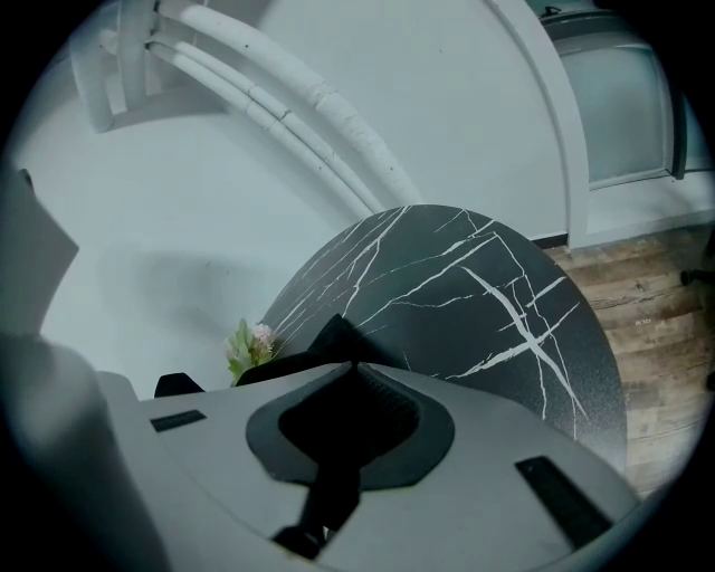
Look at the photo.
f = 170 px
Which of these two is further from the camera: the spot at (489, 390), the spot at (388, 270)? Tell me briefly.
I'd go with the spot at (388, 270).
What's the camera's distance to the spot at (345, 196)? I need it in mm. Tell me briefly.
560 millimeters, roughly.
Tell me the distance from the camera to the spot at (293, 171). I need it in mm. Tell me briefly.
Maybe 736 millimeters.
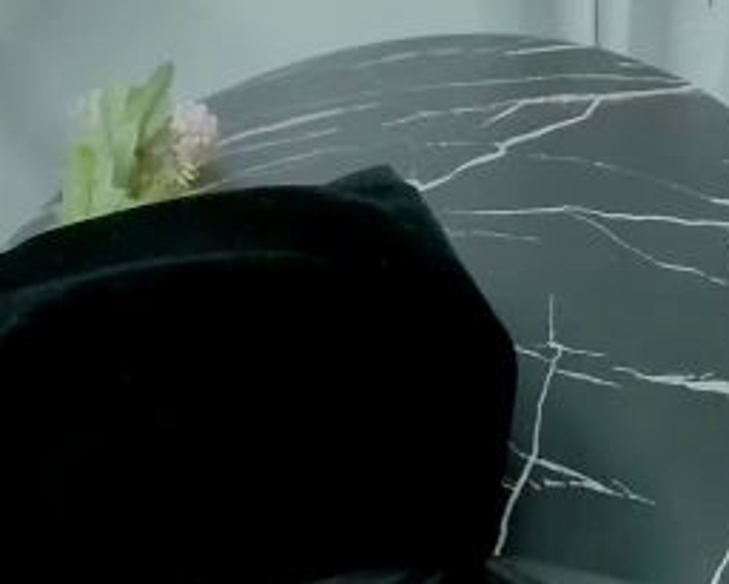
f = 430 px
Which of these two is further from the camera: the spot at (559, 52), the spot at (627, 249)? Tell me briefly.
I'd go with the spot at (559, 52).
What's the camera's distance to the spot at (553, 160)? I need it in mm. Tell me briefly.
218 millimeters, roughly.
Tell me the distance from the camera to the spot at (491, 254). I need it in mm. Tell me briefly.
Maybe 180 millimeters.
